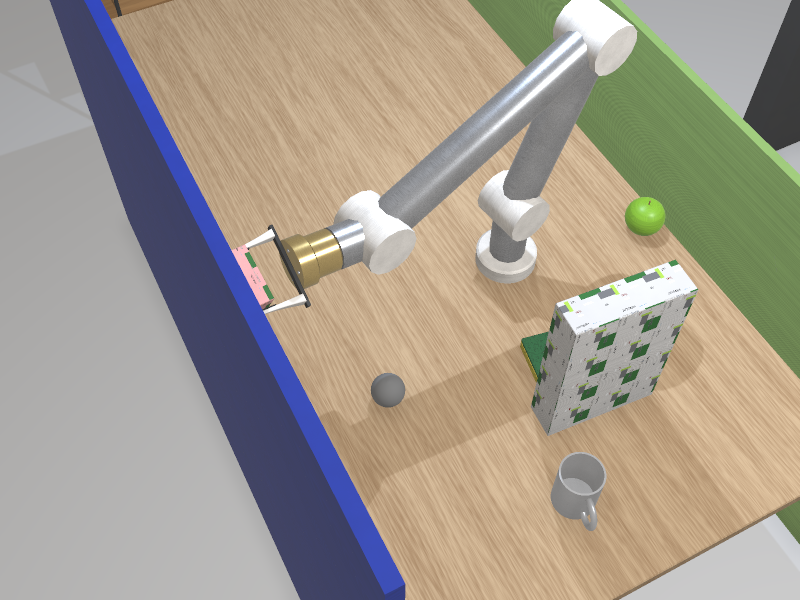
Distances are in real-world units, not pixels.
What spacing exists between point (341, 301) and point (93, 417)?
917 millimetres

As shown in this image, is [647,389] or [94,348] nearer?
[647,389]

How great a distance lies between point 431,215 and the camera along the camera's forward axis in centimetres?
179.4

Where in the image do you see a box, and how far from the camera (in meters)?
(610,345), 1.351 meters

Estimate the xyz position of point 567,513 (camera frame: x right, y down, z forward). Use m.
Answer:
(0.255, 0.325, 1.432)

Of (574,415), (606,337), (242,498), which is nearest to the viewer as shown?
(606,337)

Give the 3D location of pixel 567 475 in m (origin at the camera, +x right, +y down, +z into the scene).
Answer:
(0.262, 0.274, 1.468)

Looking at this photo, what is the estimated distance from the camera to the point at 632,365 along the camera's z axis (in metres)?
1.44

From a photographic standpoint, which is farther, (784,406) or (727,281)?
(727,281)

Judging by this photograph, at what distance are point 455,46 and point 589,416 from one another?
3.102 feet

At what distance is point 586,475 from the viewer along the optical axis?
4.776 ft

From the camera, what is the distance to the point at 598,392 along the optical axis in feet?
4.82

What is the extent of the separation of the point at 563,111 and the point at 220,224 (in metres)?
0.69

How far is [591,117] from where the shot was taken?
2210 millimetres

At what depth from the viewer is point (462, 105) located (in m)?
1.97

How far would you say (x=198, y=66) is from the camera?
6.680ft

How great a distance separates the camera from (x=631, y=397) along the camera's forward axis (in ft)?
5.06

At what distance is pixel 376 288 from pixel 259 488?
18.72 inches
